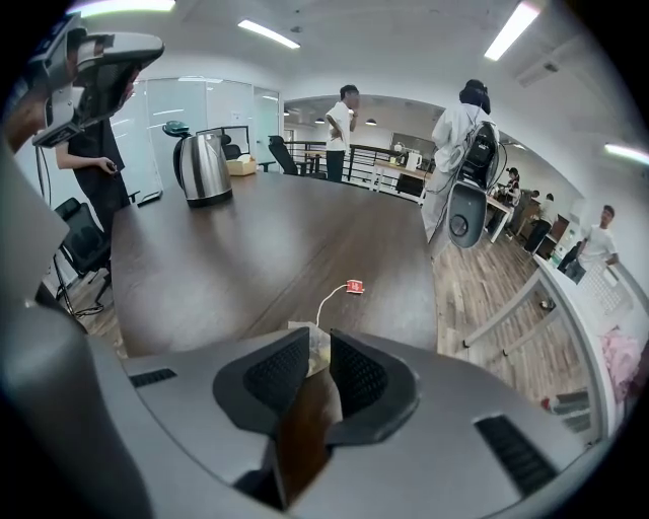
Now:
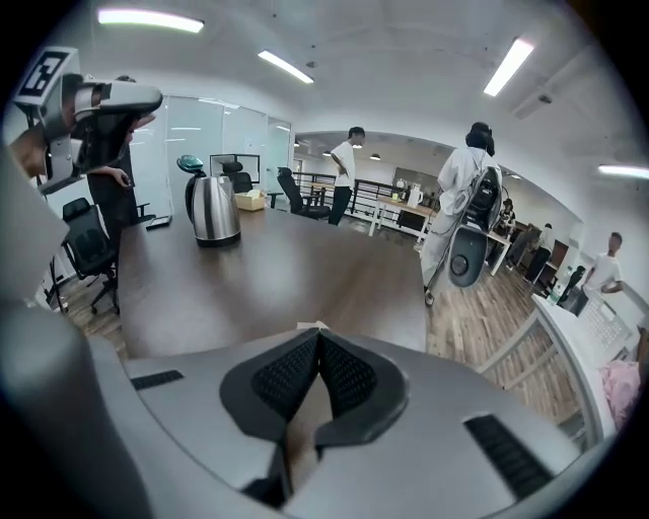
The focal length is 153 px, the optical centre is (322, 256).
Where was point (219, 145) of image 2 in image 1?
[204, 121]
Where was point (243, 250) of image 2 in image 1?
[236, 209]
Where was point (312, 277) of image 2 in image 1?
[309, 221]
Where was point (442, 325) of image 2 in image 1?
[443, 287]
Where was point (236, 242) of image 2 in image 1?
[228, 200]
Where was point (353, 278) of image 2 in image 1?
[352, 222]
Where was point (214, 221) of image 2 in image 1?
[204, 179]
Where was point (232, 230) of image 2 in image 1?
[223, 187]
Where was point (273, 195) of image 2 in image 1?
[265, 164]
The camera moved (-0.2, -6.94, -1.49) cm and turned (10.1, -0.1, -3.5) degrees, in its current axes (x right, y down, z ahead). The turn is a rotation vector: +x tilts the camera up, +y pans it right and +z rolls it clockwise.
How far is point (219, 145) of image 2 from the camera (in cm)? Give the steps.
Same point in image 1: (204, 121)
Lens distortion: too large to triangulate
Depth by eye ≈ 229.6 cm
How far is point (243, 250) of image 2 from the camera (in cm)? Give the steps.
Same point in image 1: (236, 209)
Lens distortion: too large to triangulate
Depth by eye ≈ 42.9 cm
